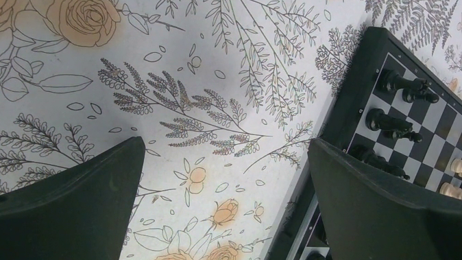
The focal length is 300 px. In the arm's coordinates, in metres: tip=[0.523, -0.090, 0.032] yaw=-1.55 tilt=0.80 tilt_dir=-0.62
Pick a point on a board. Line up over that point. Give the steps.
Board: at (441, 120)
Spot straight below the gripper: (203, 129)
Error right in the image ≈ 0.256 m
Error up in the image ≈ -0.030 m, ignoring height (the point only appears above the landing spot because of the viewpoint)
Image right, in the arm's axes = (cos(yaw), sin(yaw)) = (cos(-1.55), sin(-1.55)) = (0.021, -1.000)
Image up, in the arm's axes = (-sin(yaw), cos(yaw)) = (1.000, 0.021)
Move = error right × image right + error up × image up = 0.256 × (0.021, -1.000) + (-0.030) × (1.000, 0.021) = (-0.025, -0.257) m
Target = tip + move = (0.523, -0.090) + (-0.025, -0.257) = (0.498, -0.347) m
Distance to move = √((-0.025)² + (-0.257)²) = 0.258 m
Lined up before the move (within 0.02 m)? 0.258 ≥ 0.02, so no
